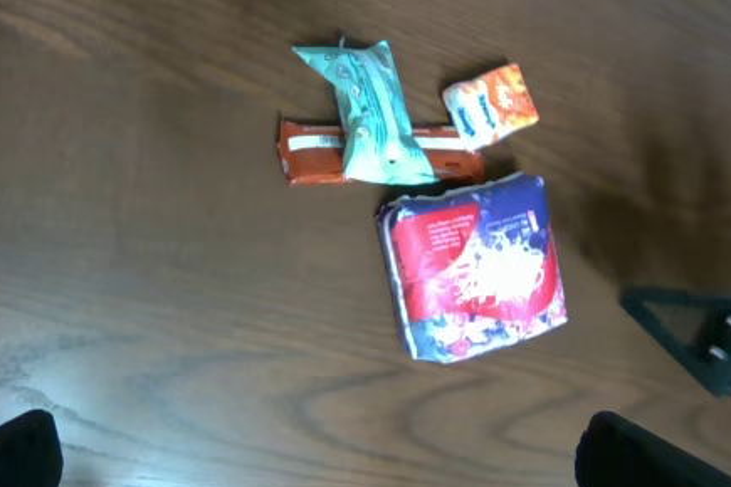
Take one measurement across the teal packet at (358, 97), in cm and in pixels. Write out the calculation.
True size ≈ 10.3 cm
Edge pixels: (341, 47), (389, 183)
Size in the image = √((389 − 341)² + (183 − 47)²) = 144 px
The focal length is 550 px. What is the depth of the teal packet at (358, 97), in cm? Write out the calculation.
Depth = focal length × true size / size in the image = 550 × 10.3 / 144 = 39.3 cm
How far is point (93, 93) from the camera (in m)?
0.372
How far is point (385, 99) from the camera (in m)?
0.384
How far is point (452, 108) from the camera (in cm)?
44.0
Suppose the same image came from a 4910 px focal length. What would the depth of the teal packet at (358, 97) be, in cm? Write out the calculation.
Depth = focal length × true size / size in the image = 4910 × 10.3 / 144 = 351.2 cm
